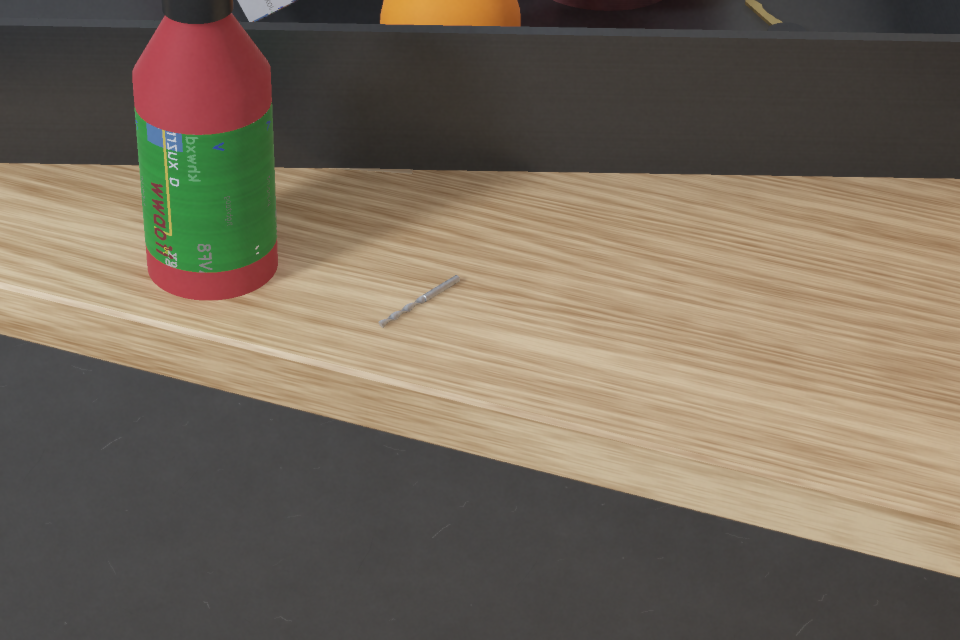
| closest between the spot at column 135, row 5 and the spot at column 233, row 22 | the spot at column 233, row 22 |
| farther of the spot at column 803, row 201 and the spot at column 131, row 380 | the spot at column 131, row 380 |
| the spot at column 169, row 596 depth (from camera) | 5.8 ft |
| farther of the spot at column 739, row 545 and the spot at column 823, row 462 | the spot at column 739, row 545 |
